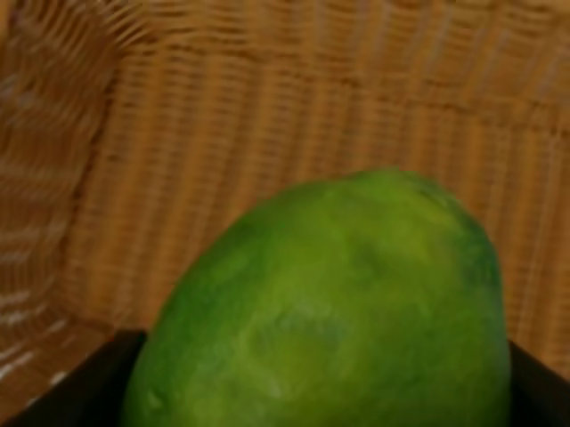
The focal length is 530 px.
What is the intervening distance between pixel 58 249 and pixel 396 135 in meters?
0.170

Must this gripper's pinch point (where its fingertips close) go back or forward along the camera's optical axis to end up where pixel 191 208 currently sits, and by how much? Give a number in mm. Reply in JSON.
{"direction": "forward", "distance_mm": 138}

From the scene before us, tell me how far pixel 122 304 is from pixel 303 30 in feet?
0.498

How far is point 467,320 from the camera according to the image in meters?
0.081

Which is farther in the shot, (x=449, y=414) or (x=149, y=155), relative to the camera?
(x=149, y=155)

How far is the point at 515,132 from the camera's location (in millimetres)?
266

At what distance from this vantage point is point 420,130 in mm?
263

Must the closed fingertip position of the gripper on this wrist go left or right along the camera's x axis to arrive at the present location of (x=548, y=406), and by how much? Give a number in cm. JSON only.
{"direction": "right", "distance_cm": 3.6}

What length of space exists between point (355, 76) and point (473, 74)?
5.4 cm

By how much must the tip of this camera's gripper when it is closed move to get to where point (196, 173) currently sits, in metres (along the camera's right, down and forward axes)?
(-0.047, -0.052, 0.138)

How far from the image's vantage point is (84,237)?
0.256 meters

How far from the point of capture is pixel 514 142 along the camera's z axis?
0.871ft

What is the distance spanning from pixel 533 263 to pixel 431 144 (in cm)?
7.5

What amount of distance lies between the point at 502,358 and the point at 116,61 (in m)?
0.226

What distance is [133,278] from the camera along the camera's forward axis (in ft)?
0.836

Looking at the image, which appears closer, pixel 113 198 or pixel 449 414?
pixel 449 414

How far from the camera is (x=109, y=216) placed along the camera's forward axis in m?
0.257

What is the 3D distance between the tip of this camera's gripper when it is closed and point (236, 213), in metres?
0.145

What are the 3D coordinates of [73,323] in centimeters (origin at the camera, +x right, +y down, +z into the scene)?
(-9.7, 4.9, 25.1)

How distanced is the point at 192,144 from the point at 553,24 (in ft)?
0.527

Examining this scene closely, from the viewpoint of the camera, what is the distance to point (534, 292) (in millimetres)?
262

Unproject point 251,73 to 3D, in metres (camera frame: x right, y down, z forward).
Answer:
(-0.015, -0.069, 0.258)

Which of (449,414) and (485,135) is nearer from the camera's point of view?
(449,414)

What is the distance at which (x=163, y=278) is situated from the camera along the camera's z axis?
10.04 inches

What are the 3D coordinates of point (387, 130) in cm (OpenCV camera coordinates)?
(5.1, -4.2, 26.2)
